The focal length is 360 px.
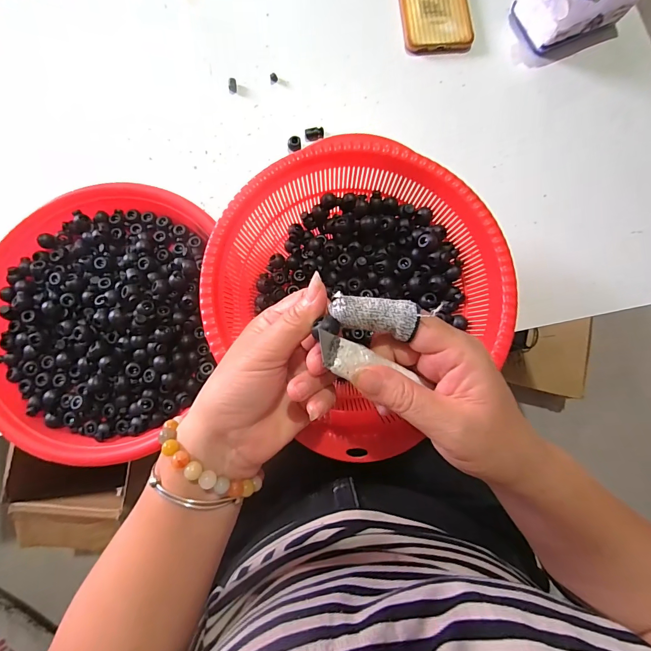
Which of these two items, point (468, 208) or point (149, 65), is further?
point (149, 65)

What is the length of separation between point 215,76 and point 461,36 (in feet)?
0.928

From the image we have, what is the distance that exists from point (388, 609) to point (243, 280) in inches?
10.04

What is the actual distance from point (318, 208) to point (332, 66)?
0.194m

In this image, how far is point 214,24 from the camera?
38.9cm

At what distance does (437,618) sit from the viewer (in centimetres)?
19.3

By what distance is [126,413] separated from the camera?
0.324 meters

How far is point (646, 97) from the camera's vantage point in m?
0.402

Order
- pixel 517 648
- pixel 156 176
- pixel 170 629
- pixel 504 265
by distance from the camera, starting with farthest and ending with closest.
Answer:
pixel 156 176, pixel 504 265, pixel 170 629, pixel 517 648

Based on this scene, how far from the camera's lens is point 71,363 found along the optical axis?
1.074 feet

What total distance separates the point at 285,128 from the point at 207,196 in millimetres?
114

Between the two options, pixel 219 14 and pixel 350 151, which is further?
pixel 219 14

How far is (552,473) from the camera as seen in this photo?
0.208m

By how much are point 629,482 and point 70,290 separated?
4.229 feet

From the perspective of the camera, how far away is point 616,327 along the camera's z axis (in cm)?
94.1

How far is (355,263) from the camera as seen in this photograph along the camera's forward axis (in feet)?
1.072

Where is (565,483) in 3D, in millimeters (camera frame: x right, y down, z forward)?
(135, 88, 214)

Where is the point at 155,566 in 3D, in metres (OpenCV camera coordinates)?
(-0.104, 0.145, 0.223)

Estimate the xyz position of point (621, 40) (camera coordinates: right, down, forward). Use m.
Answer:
(0.340, -0.331, 0.406)

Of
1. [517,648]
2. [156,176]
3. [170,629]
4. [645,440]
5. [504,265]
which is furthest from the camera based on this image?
[645,440]

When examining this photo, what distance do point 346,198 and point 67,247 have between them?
10.77 inches

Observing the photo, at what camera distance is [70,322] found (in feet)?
1.058

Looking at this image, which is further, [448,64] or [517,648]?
[448,64]
